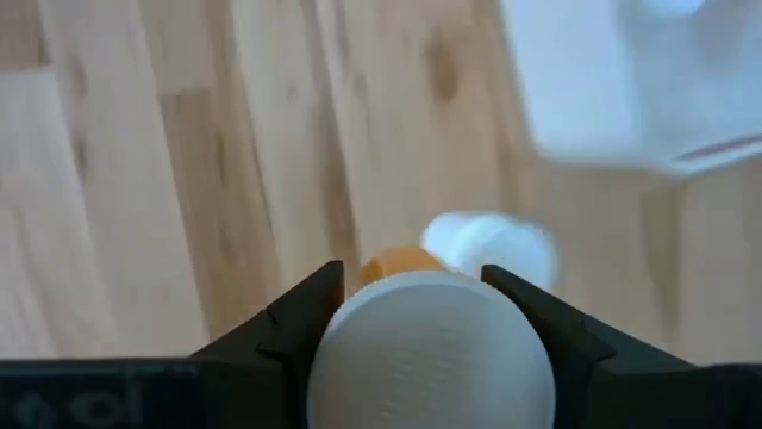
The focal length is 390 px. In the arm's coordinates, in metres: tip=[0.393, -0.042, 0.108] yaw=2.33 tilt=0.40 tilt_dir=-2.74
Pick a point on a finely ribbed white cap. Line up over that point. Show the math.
Finely ribbed white cap: at (431, 352)
Going straight down, the gripper lands at: (419, 285)
Offset right in the image ≈ -0.008 m (as if seen from straight overhead; perspective puts the point's pixel right of the landing spot)
Offset up in the image ≈ -0.005 m
Image right, in the arm's axes = (cos(yaw), sin(yaw)) = (cos(2.33), sin(2.33)) = (-0.688, 0.725)
Image up, in the arm's axes = (-sin(yaw), cos(yaw)) = (-0.725, -0.688)
Move = offset right × image right + offset up × image up = -0.008 × (-0.688, 0.725) + (-0.005) × (-0.725, -0.688) = (0.009, -0.002) m
Goal = tip + move = (0.393, -0.042) + (0.009, -0.002) = (0.402, -0.044) m
Length of the move = √(0.009² + (-0.002)²) = 0.009 m
Already lined up (within 0.02 m)? 0.009 < 0.02, so yes
